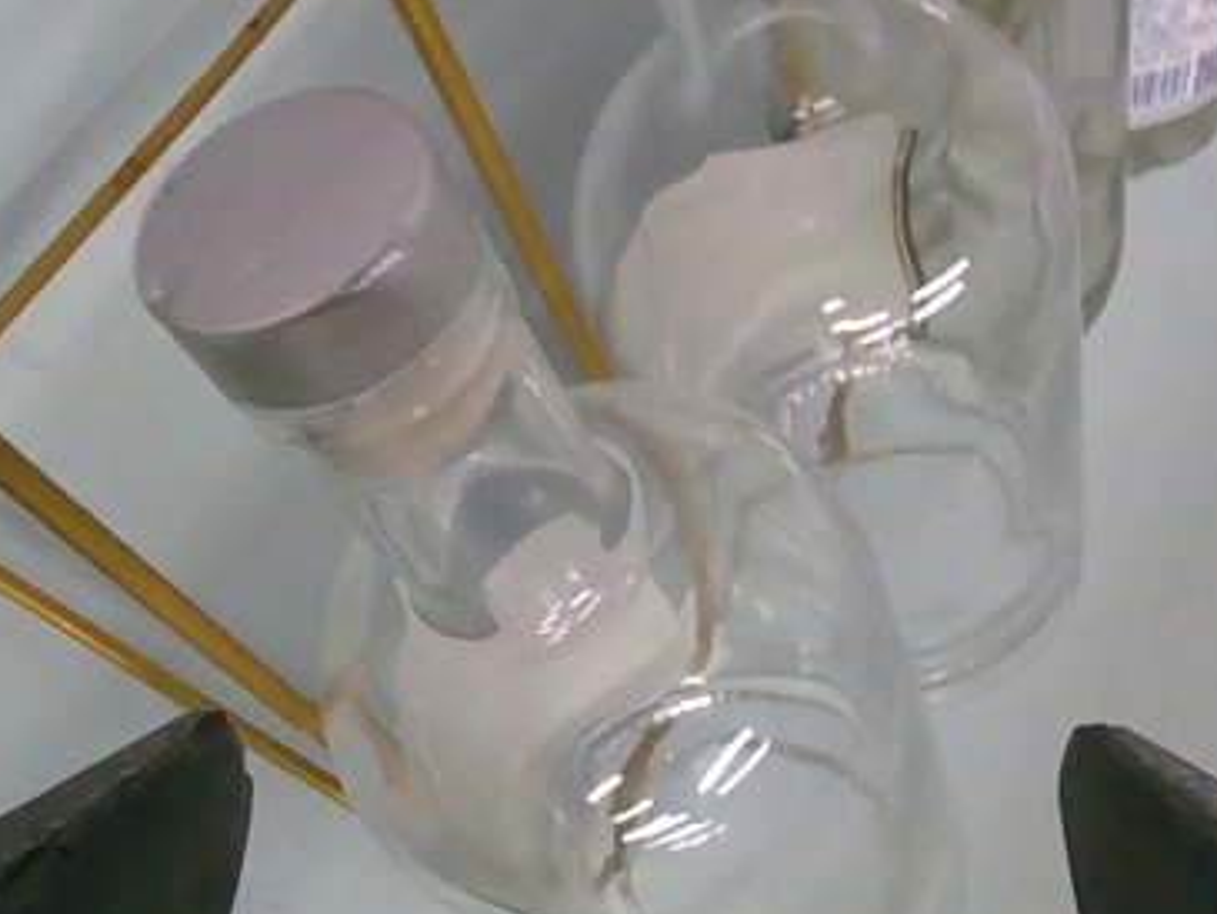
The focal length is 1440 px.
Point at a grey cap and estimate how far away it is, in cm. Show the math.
Position in the image: (315, 241)
Edges: (186, 350), (430, 147)
Apparent size = √((430 - 186)² + (350 - 147)²) = 317 px
Actual size ≈ 3.1 cm
Distance = focal length × actual size / apparent size = 1440 × 3.1 / 317 = 14.1 cm
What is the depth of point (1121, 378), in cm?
45.6
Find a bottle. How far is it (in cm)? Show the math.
Position in the image: (825, 175)
Edges: (578, 236), (1075, 236)
Apparent size = 1075 - 578 = 497 px
Actual size ≈ 8.8 cm
Distance = focal length × actual size / apparent size = 1440 × 8.8 / 497 = 25.5 cm
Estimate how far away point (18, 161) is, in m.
0.33
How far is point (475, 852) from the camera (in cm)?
20.7
